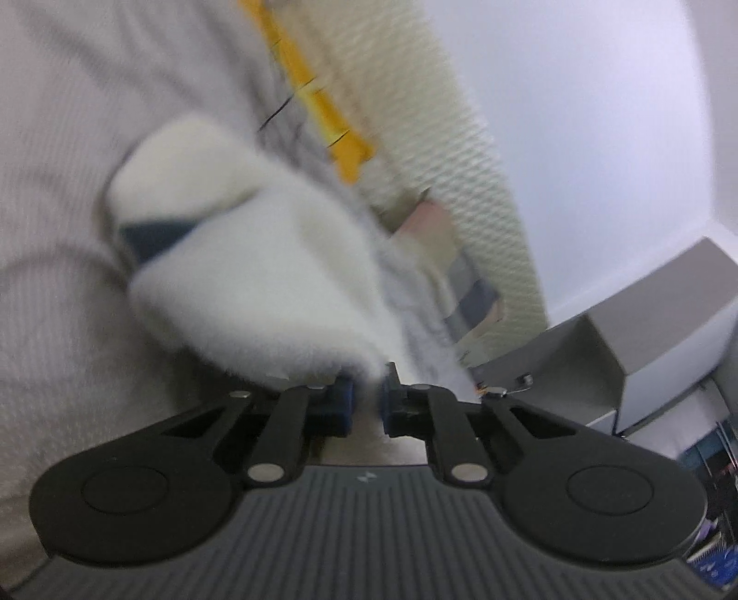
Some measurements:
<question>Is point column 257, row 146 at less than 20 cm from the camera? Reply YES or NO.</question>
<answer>NO</answer>
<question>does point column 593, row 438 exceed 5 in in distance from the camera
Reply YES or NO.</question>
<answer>NO</answer>
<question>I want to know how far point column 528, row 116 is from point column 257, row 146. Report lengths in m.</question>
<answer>1.087 m</answer>
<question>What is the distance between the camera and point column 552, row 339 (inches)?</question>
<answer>66.8 in</answer>
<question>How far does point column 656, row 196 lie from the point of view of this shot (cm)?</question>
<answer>129.6 cm</answer>
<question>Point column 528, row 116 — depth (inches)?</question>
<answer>43.0 in</answer>
